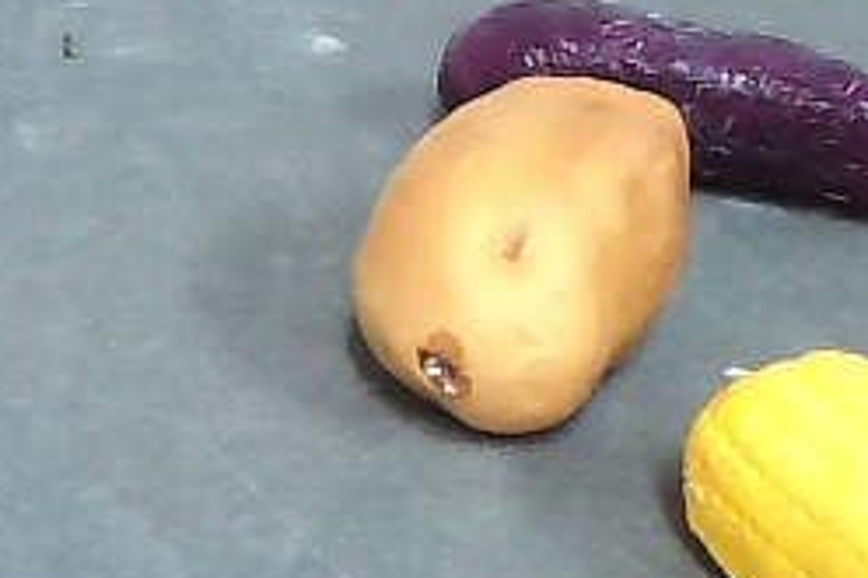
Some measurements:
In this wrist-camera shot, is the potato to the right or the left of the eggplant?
left

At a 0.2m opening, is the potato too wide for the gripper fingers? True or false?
false

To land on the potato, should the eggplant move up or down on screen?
down

